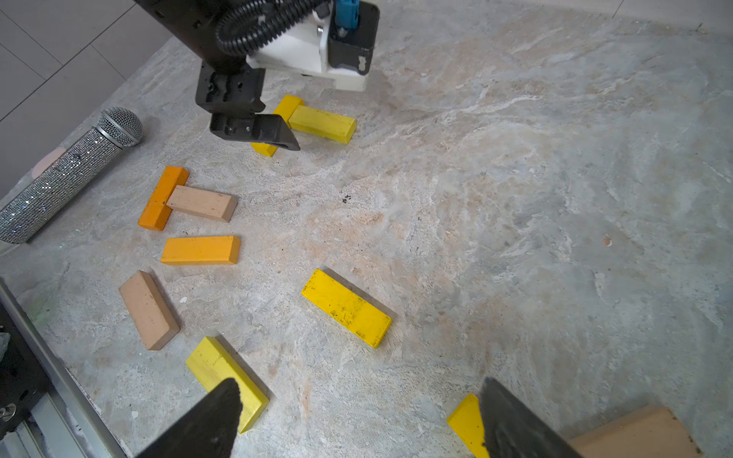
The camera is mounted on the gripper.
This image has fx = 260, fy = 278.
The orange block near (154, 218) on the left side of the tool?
Yes.
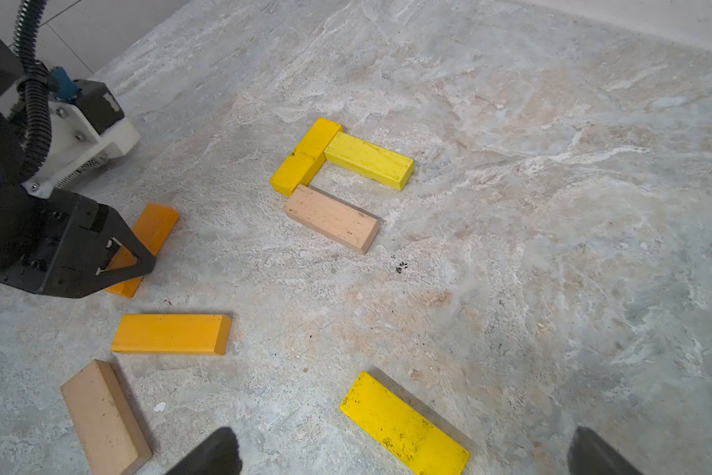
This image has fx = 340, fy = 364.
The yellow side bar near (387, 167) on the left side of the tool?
Yes.
